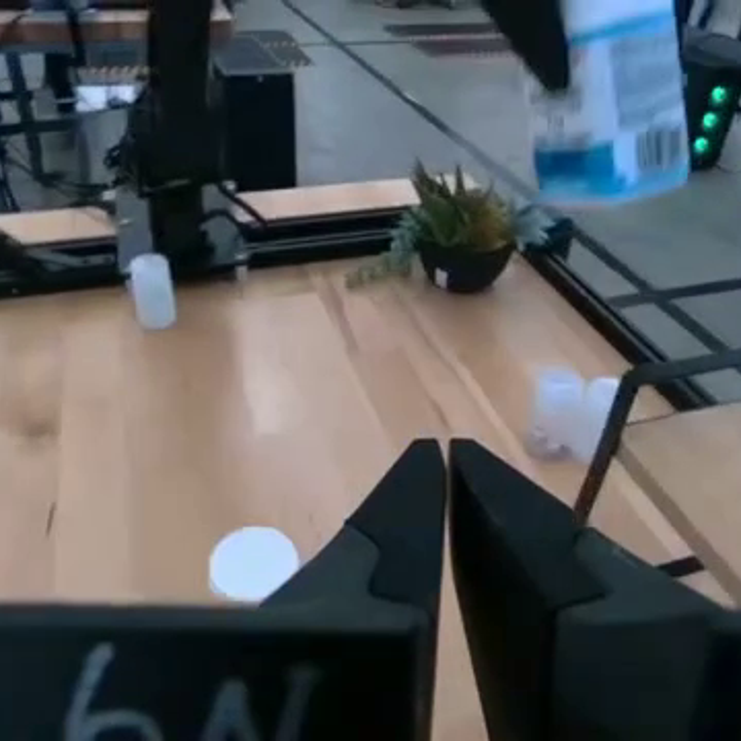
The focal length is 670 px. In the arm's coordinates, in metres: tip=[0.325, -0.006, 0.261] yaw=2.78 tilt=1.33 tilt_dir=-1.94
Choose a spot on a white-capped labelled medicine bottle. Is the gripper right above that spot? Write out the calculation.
White-capped labelled medicine bottle: at (606, 124)
Where the gripper would land: below the image
Error right in the image ~ 0.063 m
Error up in the image ~ 0.137 m
Image right, in the arm's axes = (cos(yaw), sin(yaw)) = (cos(2.78), sin(2.78)) = (-0.935, 0.354)
Image up, in the arm's axes = (-sin(yaw), cos(yaw)) = (-0.354, -0.935)
Move = error right * image right + error up * image up = 0.063 * (-0.935, 0.354) + 0.137 * (-0.354, -0.935) = (-0.107, -0.106) m
Target = tip + move = (0.325, -0.006) + (-0.107, -0.106) = (0.218, -0.112) m
Length of the move = sqrt((-0.107)**2 + (-0.106)**2) = 0.151 m
Lined up (within 0.02 m)? 0.151 >= 0.02, so no
